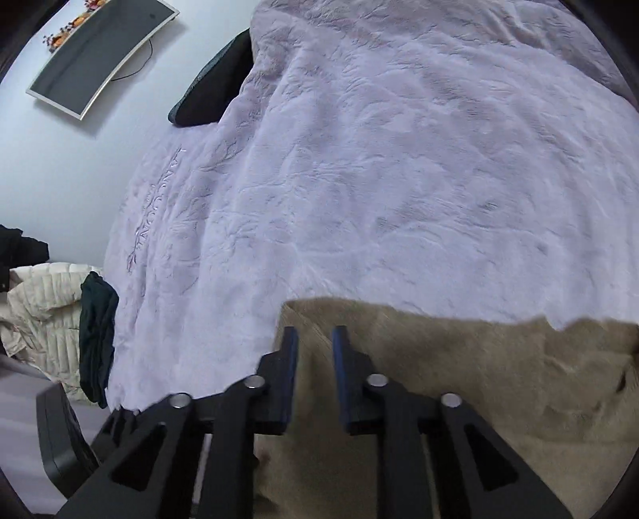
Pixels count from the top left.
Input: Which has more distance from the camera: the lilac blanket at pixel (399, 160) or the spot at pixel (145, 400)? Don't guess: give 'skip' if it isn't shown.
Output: spot at pixel (145, 400)
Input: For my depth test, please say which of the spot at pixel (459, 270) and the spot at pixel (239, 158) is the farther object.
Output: spot at pixel (239, 158)
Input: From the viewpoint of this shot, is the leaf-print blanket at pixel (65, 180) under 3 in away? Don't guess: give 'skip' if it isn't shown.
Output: skip
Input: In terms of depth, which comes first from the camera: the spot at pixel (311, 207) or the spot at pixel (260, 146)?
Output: spot at pixel (311, 207)
